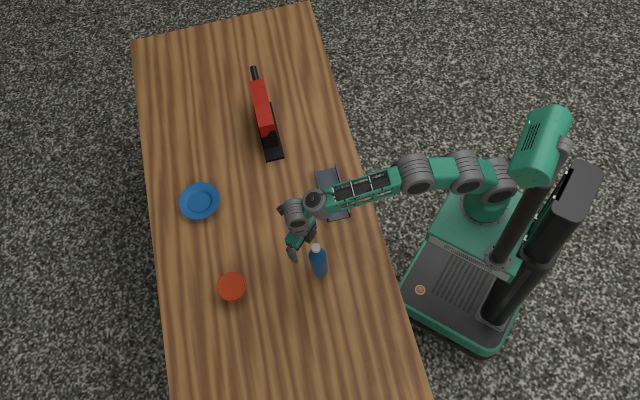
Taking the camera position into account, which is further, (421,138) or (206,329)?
(421,138)

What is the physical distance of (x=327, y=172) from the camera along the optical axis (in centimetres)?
226.3

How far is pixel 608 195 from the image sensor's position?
3.067 metres

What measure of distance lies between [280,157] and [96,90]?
187.1 centimetres

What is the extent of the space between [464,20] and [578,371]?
7.124 feet

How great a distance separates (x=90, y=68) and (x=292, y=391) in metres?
2.677

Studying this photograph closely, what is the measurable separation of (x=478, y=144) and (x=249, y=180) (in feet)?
5.046

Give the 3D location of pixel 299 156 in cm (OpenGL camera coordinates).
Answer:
(-8.1, 17.3, -231.0)

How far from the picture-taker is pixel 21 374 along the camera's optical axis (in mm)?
2855

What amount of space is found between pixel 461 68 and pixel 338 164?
1583 mm

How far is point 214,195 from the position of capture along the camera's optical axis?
2239mm

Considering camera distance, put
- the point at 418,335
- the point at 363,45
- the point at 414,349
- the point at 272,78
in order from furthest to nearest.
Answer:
1. the point at 363,45
2. the point at 418,335
3. the point at 272,78
4. the point at 414,349

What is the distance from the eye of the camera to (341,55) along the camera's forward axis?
3.603m

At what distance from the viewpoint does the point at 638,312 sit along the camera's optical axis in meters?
2.788

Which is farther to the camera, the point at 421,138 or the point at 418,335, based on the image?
the point at 421,138

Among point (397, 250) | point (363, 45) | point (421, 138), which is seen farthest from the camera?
point (363, 45)

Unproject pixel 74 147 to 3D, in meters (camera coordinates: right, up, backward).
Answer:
(-1.446, 0.309, -3.432)

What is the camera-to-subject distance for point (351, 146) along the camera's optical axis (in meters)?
2.315

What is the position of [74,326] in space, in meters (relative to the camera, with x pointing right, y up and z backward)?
(-1.241, -0.640, -2.945)

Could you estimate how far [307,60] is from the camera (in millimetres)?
2523

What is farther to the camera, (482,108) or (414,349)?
(482,108)

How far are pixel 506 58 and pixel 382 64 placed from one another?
2.441 ft

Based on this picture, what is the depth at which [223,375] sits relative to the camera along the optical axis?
1951mm
